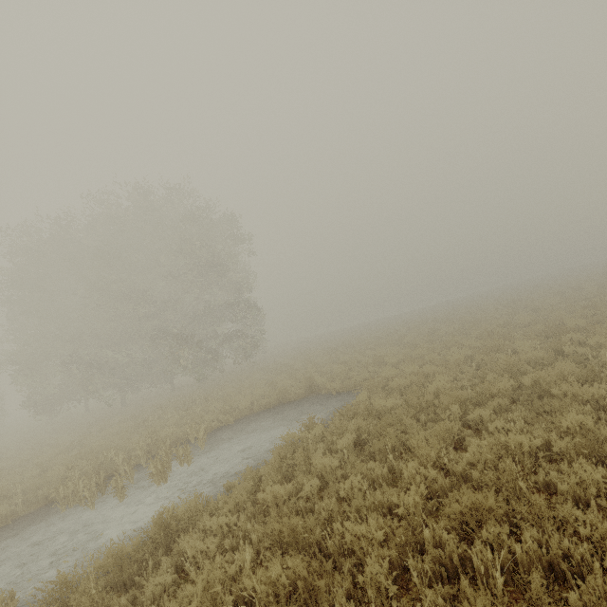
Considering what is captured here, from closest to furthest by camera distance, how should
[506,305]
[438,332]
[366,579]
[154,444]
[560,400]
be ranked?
[366,579], [560,400], [154,444], [438,332], [506,305]

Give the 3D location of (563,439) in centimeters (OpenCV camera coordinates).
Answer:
(444, 232, 517)

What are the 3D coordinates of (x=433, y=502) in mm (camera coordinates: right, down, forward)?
(1962, 2990, 4566)

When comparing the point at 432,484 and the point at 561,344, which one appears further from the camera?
the point at 561,344

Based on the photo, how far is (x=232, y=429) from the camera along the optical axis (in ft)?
39.4

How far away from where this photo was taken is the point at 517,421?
5785 millimetres

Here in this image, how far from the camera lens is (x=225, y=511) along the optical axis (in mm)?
5035

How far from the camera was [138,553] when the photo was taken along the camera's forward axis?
209 inches

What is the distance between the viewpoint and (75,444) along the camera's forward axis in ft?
50.3

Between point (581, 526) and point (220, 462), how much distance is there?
8269 mm

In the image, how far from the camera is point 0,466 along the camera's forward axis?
13984 millimetres

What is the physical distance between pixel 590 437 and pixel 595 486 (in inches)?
53.7

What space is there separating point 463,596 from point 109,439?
15.6 m

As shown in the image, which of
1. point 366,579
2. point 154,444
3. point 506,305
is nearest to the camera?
point 366,579

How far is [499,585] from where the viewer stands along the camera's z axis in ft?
9.71

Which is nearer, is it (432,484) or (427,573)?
(427,573)

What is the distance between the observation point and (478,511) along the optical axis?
399 cm

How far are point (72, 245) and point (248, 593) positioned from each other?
28.0 meters

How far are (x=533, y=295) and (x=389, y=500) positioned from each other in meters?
28.9

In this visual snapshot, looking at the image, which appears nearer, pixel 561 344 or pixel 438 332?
pixel 561 344

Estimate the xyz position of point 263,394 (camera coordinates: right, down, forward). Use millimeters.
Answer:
(-2077, 4668, 15641)

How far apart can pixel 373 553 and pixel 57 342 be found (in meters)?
27.9
